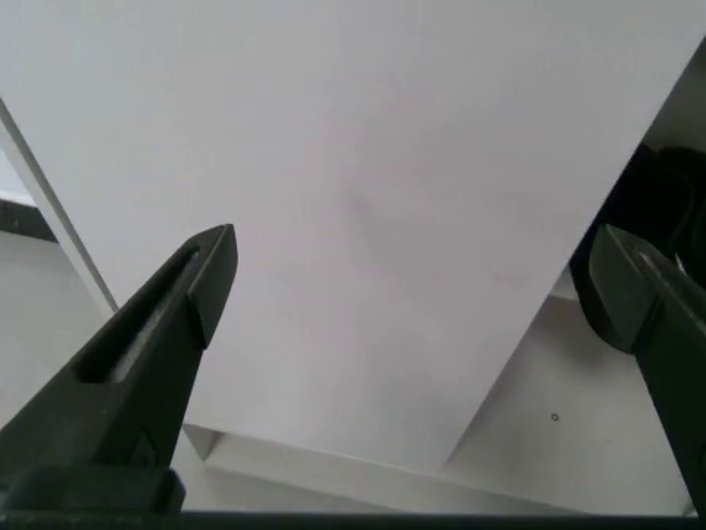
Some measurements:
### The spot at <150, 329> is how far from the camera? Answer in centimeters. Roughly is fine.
9 centimeters

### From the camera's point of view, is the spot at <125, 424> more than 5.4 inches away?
no

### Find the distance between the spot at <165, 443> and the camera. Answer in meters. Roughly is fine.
0.09 meters

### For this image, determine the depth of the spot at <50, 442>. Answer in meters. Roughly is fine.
0.07 meters

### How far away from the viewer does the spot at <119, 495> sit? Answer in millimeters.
59 millimeters

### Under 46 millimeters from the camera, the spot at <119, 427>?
no

